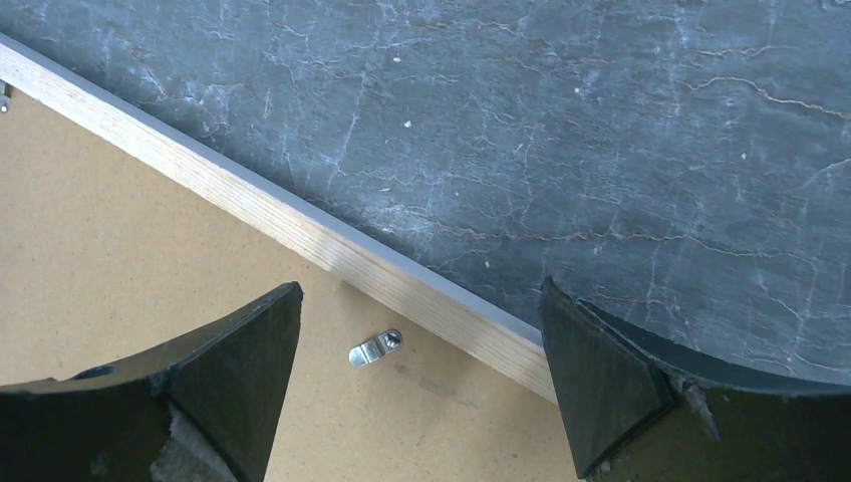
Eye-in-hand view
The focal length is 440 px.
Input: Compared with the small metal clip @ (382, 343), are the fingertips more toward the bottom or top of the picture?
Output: Top
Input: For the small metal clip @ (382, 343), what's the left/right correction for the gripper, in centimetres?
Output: Left by 1.5 cm
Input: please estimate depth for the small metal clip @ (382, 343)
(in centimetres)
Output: About 17.7 cm
